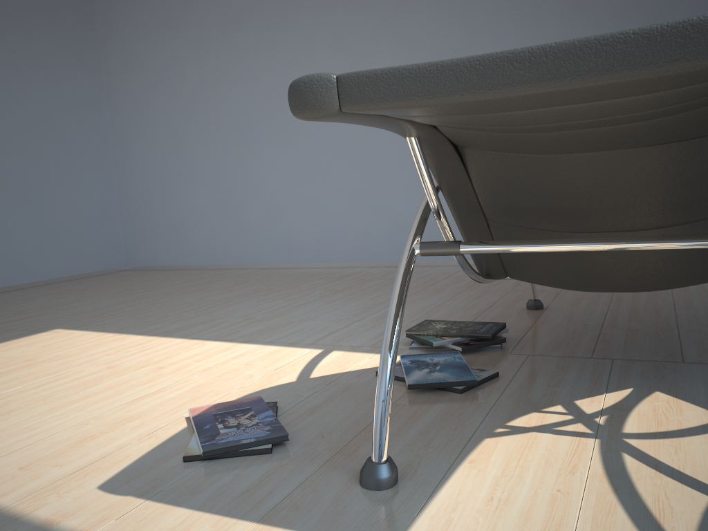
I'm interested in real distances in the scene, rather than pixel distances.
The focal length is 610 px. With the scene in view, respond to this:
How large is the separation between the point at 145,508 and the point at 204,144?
14.8ft

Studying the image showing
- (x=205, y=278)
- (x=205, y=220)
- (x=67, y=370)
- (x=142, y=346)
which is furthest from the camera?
(x=205, y=220)

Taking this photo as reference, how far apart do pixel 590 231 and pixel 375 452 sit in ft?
2.27

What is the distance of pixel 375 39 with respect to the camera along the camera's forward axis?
448cm

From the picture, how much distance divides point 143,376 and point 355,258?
2865mm

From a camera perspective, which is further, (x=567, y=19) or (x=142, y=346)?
(x=567, y=19)

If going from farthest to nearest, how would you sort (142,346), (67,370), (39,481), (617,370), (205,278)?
(205,278) > (142,346) > (67,370) > (617,370) > (39,481)

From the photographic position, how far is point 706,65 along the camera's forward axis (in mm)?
565

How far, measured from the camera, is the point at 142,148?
5.58 meters

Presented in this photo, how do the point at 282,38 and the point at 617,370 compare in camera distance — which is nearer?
the point at 617,370

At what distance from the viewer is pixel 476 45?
417 centimetres

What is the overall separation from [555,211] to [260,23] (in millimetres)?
4143

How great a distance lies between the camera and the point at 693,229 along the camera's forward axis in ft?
4.32

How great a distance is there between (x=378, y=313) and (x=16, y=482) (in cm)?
178

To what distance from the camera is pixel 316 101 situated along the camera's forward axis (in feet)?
2.40

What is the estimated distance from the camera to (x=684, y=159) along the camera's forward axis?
1.13 meters

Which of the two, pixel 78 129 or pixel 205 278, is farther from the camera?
pixel 78 129

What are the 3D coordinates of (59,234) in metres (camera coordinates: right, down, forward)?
(-2.51, -0.27, 5.24)

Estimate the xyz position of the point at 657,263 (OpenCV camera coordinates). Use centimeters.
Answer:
(70, -1, 142)

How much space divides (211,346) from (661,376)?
5.19 ft

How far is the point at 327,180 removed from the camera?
15.7 feet

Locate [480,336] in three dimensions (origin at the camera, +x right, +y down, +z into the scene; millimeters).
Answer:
(421, 236, 2044)

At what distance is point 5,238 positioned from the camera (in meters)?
4.80
